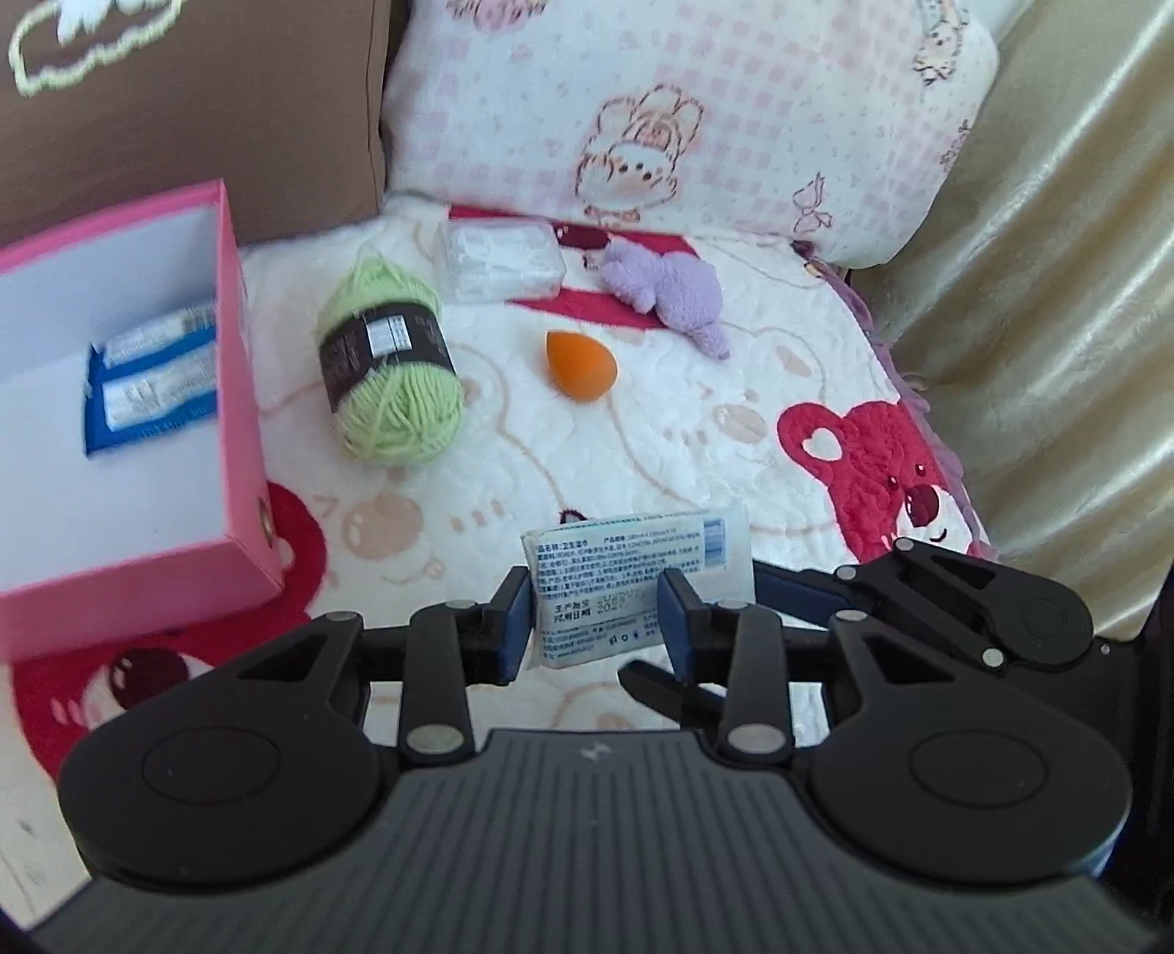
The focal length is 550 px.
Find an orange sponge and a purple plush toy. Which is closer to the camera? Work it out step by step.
Orange sponge: pixel (585, 369), depth ≈ 34.9 cm
Purple plush toy: pixel (674, 282), depth ≈ 40.7 cm
Depths: 34.9 < 40.7
Closer: orange sponge
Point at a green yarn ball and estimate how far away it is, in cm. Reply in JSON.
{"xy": [401, 415], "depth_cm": 25.5}
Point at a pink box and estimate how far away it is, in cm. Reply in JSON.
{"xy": [128, 541], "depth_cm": 22.3}
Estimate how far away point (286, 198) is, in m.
0.312
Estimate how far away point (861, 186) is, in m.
0.495
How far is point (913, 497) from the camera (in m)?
0.425
